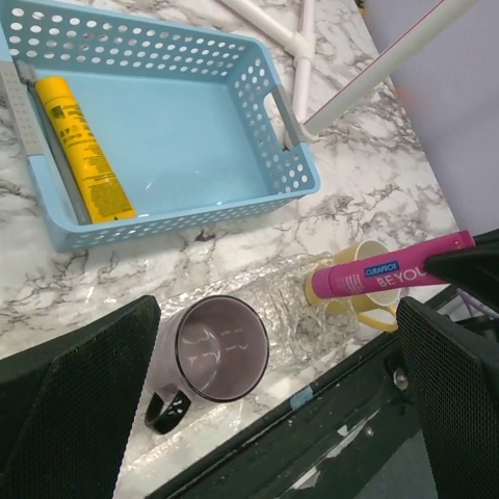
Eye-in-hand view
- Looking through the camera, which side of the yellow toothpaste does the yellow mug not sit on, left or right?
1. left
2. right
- 1. left
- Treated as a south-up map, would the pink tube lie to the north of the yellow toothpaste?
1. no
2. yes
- 2. yes
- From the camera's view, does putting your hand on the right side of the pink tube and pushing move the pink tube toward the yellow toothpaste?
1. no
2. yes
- 2. yes
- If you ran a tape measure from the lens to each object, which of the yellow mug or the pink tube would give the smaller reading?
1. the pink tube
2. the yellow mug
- 1. the pink tube
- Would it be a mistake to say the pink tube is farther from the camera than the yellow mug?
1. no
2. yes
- 2. yes
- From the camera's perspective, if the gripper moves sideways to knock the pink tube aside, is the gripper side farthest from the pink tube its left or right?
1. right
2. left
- 2. left
